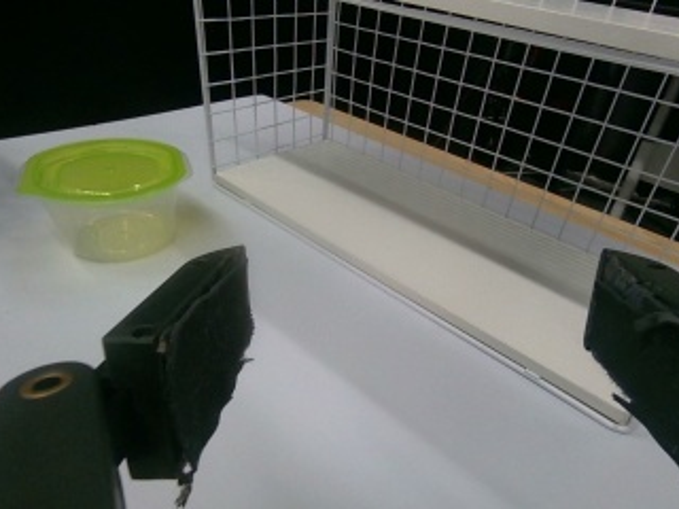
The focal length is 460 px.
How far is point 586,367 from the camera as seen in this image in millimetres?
273

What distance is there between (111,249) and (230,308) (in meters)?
0.298

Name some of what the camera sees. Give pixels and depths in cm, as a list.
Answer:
- tub (109, 196): 31.4 cm

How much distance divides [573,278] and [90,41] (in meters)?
0.664

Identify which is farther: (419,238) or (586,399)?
(419,238)

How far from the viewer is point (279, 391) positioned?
0.265 meters

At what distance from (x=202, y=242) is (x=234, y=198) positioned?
0.078 metres

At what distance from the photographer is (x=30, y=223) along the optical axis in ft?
1.270

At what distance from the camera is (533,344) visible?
0.946ft

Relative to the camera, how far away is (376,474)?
0.227 meters

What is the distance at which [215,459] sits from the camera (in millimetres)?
230

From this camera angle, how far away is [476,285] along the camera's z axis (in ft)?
1.102

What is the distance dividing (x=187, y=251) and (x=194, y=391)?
31.2cm

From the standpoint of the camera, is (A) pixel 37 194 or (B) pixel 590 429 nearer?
(B) pixel 590 429

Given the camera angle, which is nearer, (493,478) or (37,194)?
(493,478)

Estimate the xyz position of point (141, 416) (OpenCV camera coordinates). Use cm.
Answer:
(-2.9, 2.4, 6.9)

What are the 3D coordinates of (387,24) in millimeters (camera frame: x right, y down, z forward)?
(65, -308, 612)

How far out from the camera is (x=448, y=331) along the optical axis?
0.313 meters
